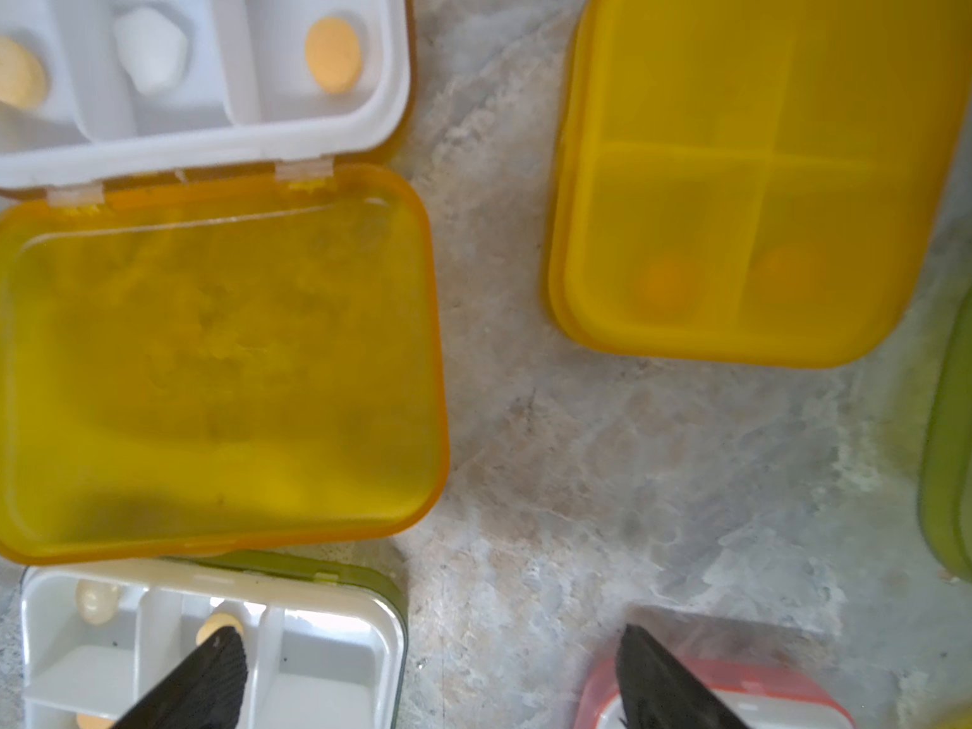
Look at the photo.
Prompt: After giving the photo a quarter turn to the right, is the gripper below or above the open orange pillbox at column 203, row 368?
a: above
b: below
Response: b

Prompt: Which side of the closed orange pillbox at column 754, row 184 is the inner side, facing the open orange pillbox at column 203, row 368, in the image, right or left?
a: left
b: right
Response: a

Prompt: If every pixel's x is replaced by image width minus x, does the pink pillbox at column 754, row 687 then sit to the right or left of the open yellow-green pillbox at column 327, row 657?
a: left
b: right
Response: a

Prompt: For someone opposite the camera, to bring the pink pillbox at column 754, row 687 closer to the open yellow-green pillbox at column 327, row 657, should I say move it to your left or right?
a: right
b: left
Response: a

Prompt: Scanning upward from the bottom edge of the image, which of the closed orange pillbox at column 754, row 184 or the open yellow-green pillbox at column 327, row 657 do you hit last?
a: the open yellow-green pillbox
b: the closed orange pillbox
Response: b

